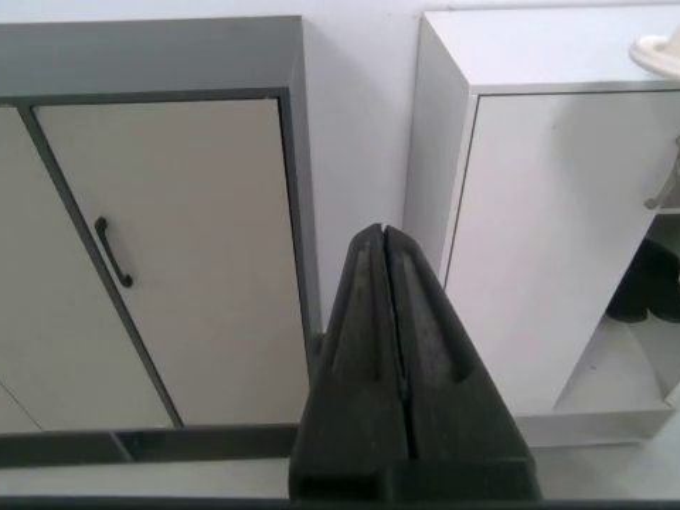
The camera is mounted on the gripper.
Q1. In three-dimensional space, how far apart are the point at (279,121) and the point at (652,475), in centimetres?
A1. Best guess: 96.1 centimetres.

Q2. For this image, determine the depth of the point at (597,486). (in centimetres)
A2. Around 85.7 centimetres.

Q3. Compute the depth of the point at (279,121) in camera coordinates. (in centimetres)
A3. Approximately 46.5 centimetres.

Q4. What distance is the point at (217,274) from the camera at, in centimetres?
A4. It's about 58.7 centimetres away.

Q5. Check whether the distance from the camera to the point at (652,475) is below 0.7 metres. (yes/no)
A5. No.

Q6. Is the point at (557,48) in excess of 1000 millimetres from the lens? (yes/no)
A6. No.

